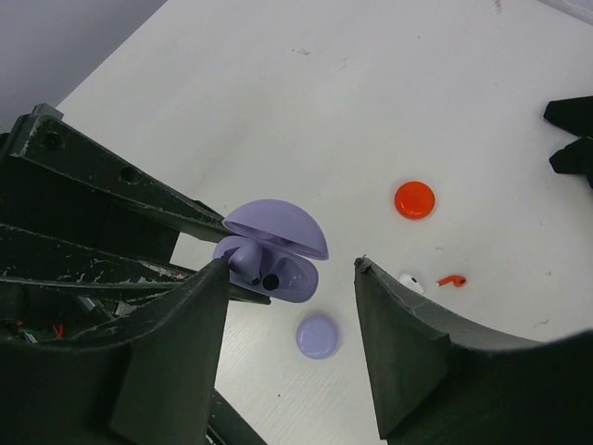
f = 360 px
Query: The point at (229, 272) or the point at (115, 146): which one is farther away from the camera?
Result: The point at (115, 146)
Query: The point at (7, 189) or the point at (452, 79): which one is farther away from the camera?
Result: The point at (452, 79)
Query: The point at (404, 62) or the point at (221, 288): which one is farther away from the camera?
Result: The point at (404, 62)
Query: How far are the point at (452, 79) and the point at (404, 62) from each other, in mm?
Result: About 72 mm
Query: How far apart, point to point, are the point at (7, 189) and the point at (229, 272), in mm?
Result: About 97 mm
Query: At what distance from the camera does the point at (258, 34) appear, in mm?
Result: About 572 mm
